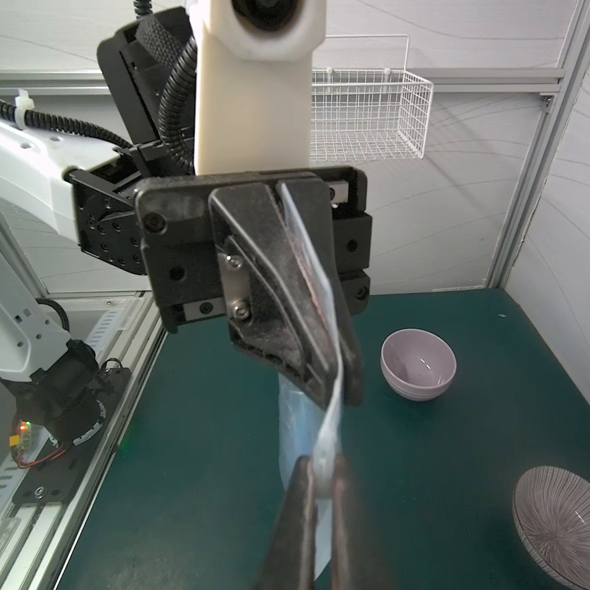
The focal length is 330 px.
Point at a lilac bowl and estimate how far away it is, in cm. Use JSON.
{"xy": [419, 363], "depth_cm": 58.2}
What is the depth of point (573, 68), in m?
0.55
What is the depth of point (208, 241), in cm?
12.5
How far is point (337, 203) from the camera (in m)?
0.15
